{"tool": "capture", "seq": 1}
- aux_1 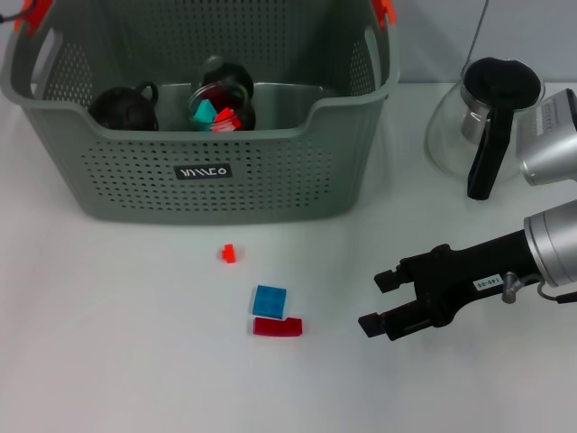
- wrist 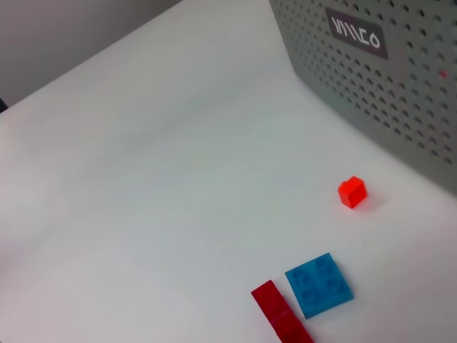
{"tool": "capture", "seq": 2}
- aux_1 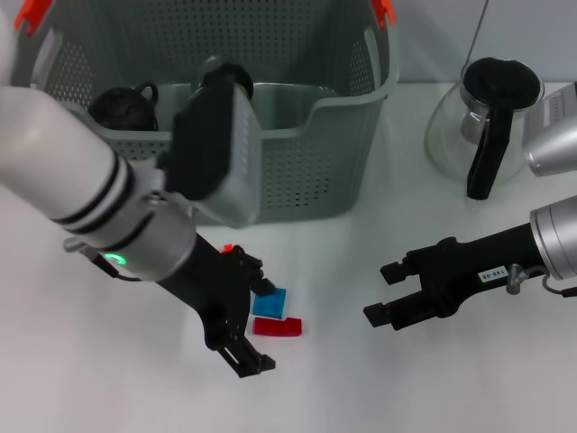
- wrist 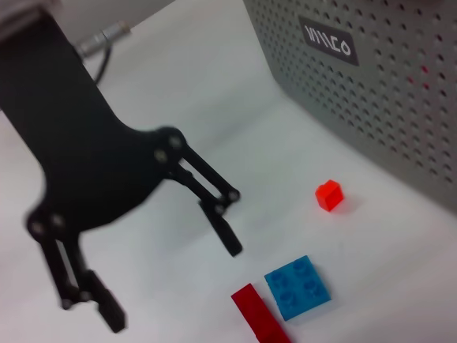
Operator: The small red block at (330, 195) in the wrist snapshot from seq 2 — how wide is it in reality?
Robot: 19 millimeters
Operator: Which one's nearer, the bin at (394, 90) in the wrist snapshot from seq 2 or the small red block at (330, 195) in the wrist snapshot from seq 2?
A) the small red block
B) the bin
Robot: B
